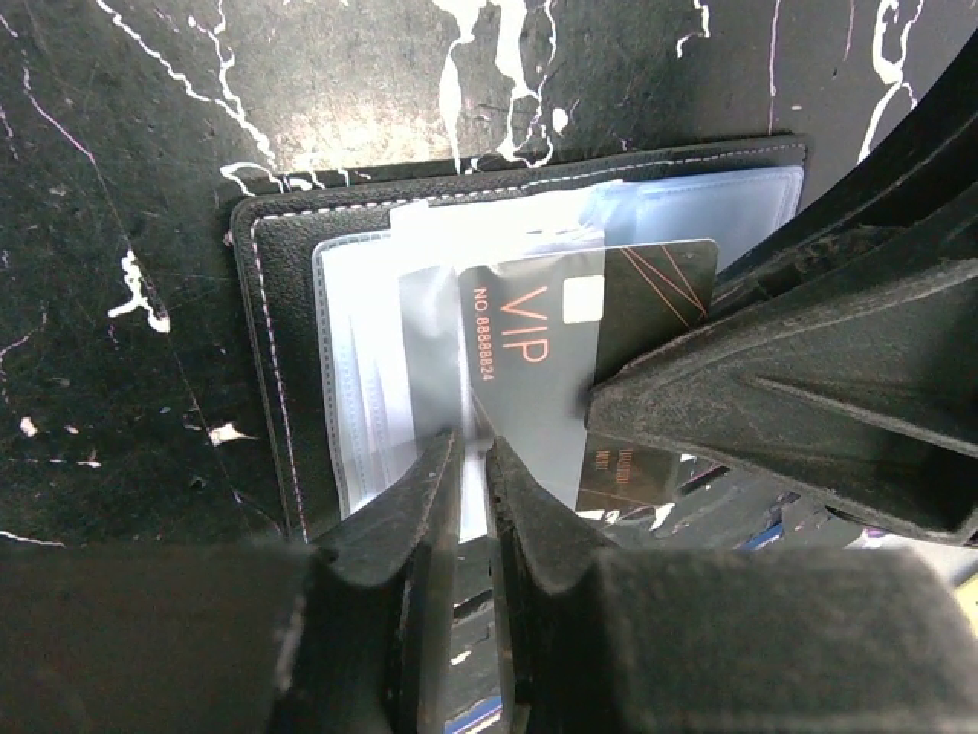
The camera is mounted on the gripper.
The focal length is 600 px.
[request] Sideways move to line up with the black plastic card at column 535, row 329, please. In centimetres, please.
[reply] 1.4 cm right
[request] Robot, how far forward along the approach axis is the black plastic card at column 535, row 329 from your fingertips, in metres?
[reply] 0.010 m
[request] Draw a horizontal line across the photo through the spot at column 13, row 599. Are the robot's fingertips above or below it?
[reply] above
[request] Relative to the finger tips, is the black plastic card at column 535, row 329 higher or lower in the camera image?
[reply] higher
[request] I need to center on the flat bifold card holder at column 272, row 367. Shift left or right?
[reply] left
